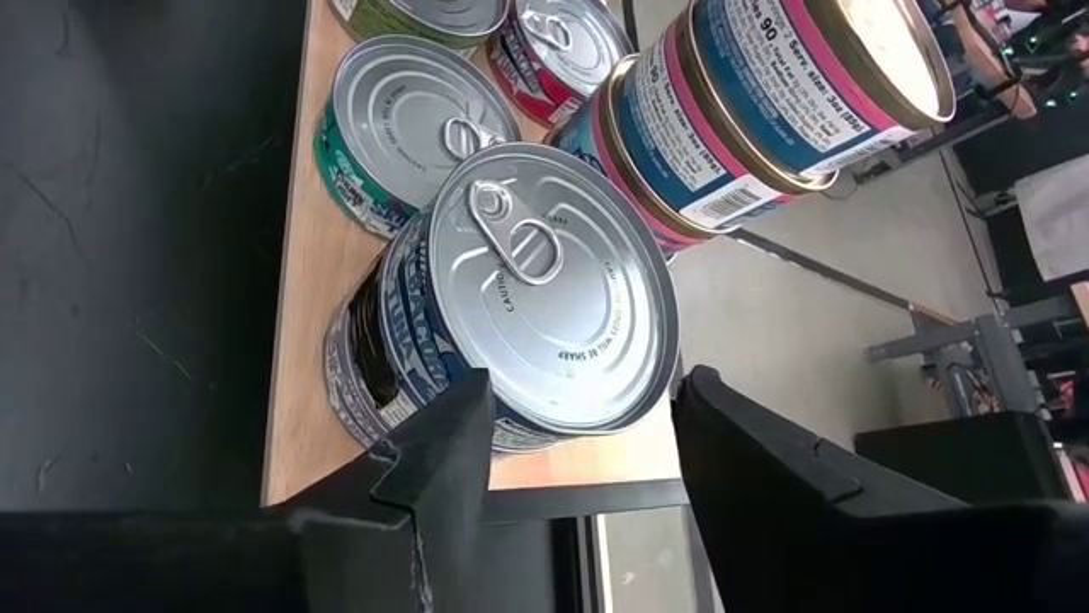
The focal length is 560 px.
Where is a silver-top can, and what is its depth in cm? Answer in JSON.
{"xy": [553, 295], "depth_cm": 15.2}
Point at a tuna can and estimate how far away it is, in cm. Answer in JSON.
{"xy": [557, 45], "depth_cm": 29.3}
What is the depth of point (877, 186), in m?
3.414
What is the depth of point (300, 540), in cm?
3.5
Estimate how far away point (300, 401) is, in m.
0.192
